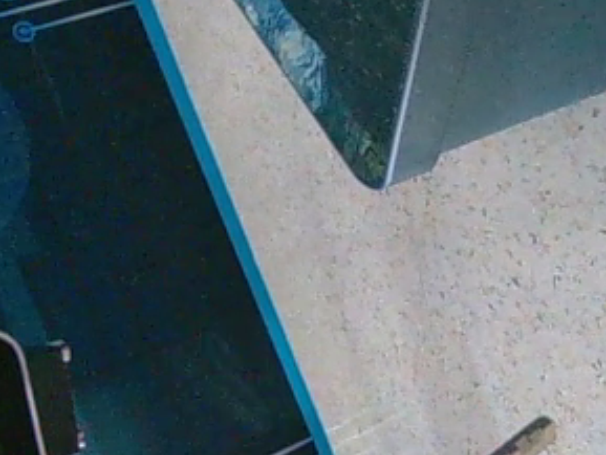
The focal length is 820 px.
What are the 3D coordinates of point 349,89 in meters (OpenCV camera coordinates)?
(0.011, -0.032, 0.191)

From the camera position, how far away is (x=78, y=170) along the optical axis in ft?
2.430

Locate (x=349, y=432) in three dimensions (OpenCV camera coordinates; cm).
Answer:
(3.5, 15.2, 60.1)

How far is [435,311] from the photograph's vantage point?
37.9cm

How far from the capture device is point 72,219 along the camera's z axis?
28.96 inches

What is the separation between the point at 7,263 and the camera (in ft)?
2.351

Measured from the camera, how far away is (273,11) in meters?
0.216

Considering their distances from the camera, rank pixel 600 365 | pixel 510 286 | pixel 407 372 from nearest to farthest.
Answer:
pixel 600 365 < pixel 510 286 < pixel 407 372

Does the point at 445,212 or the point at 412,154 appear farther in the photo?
the point at 445,212

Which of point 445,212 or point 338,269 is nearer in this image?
point 445,212

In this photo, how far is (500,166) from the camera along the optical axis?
11.15 inches

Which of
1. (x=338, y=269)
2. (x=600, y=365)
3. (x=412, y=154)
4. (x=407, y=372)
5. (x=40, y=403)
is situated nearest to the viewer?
(x=40, y=403)

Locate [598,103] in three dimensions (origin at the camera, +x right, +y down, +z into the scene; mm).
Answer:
(83, -35, 225)

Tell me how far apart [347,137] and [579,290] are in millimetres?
111

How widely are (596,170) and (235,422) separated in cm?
57.7

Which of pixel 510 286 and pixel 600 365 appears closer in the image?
pixel 600 365

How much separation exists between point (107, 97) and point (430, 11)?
0.636 m

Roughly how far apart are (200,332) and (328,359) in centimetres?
20.7

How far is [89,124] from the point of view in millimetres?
747

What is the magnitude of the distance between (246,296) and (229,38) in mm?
311

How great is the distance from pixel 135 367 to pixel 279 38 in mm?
564

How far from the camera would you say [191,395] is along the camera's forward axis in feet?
2.458

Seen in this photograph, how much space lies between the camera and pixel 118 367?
0.734m
